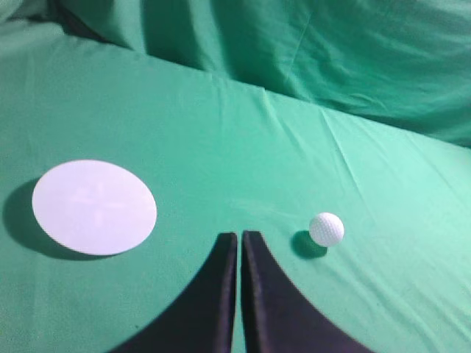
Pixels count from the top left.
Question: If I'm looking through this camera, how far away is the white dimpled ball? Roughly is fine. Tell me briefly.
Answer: Estimated at 16 in.

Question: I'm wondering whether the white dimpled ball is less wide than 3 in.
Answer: Yes.

